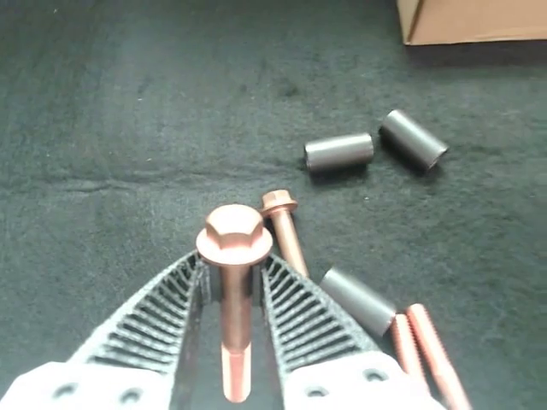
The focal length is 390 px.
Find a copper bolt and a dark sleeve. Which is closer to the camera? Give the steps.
Copper bolt: pixel (232, 317), depth ≈ 12.9 cm
Dark sleeve: pixel (359, 299), depth ≈ 17.9 cm
Depths: 12.9 < 17.9
Answer: copper bolt
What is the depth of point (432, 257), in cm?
19.9
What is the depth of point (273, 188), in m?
0.219
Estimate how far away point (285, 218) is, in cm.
20.3
